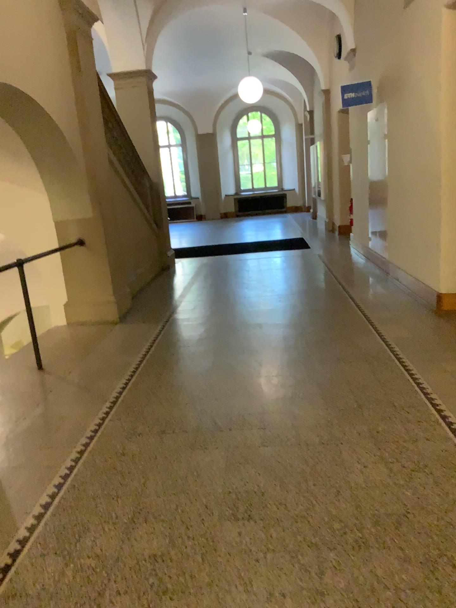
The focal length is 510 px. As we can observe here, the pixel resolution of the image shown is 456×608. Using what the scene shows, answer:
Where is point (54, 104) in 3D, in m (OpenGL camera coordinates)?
(-1.60, 1.79, -4.70)

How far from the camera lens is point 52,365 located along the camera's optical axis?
439 centimetres

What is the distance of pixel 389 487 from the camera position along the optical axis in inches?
91.8

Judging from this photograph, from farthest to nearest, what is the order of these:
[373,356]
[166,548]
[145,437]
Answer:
[373,356] > [145,437] > [166,548]

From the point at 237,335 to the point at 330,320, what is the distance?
909 millimetres

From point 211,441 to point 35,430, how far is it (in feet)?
3.86

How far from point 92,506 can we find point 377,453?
1.44 meters

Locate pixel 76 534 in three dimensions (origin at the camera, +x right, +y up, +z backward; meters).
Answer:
(-0.65, -1.03, -2.20)

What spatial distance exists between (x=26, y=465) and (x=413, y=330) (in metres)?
3.21

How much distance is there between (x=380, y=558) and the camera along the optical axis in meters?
1.92

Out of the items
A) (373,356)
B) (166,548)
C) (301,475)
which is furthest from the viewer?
(373,356)

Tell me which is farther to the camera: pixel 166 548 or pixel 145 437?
pixel 145 437

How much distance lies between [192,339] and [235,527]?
8.72 feet

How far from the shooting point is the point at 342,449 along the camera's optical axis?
269 cm

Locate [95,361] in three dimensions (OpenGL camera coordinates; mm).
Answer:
(-1149, -554, -4414)

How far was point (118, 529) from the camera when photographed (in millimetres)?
2209

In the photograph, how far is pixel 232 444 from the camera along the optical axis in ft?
9.35

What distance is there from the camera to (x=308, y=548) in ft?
6.57

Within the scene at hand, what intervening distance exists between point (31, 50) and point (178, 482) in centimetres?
365

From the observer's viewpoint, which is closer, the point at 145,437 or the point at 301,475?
the point at 301,475

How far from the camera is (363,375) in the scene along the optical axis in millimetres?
3600

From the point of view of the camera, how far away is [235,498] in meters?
2.36
